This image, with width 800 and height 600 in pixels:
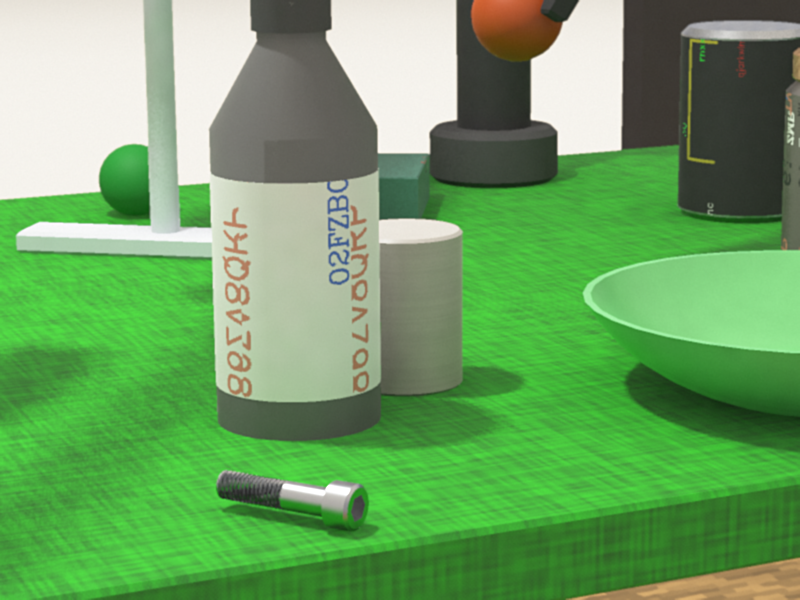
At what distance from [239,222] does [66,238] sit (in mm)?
372

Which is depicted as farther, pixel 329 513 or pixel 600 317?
pixel 600 317

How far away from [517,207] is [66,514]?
1.945 feet

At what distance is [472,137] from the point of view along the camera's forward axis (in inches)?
50.40

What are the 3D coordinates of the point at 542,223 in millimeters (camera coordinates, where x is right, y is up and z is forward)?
(82, 44, 1168)

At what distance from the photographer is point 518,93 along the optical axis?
129.2 centimetres

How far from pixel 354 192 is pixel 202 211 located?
0.489 meters

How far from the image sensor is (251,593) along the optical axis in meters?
0.622

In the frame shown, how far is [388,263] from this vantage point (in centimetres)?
79.5

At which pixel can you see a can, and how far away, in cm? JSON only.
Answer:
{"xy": [734, 119], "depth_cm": 114.6}

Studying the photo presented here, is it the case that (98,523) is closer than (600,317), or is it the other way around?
(98,523)

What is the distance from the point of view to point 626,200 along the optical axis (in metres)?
1.240

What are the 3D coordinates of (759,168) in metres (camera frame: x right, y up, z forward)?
(0.205, 0.075, 1.151)

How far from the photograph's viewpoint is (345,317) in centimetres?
74.5

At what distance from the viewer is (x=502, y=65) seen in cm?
128.4

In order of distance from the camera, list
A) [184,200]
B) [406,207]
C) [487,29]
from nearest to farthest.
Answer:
[487,29] < [406,207] < [184,200]

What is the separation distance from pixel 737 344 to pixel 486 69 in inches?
18.23

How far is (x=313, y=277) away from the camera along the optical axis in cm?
73.6

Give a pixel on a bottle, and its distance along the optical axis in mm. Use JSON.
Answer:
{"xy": [295, 237], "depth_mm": 732}
